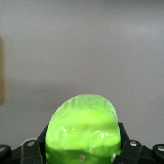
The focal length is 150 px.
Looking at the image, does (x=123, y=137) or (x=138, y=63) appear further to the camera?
(x=138, y=63)

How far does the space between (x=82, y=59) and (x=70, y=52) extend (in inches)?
1.81

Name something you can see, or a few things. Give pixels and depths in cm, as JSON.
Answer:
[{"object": "apple", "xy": [82, 133], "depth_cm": 11.3}]

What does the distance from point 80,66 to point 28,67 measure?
17.7 cm

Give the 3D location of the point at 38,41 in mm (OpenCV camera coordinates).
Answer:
(-142, -134, 487)

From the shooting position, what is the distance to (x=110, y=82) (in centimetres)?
48.9

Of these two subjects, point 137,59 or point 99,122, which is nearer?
point 99,122

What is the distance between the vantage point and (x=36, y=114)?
0.549 meters

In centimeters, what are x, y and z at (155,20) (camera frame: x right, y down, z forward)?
(22.7, -18.9, 42.9)

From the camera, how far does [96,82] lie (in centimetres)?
49.5

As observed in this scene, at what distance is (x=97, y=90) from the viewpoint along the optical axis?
50.1cm

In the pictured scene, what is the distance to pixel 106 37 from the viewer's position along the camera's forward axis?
45.9 cm

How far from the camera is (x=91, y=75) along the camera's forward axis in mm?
492

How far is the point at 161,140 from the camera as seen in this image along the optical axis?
51.5 cm

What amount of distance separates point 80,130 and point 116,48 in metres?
0.394

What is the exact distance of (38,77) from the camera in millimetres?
515

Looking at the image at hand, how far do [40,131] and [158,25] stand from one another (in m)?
0.550

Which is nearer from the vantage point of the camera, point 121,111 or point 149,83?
point 149,83
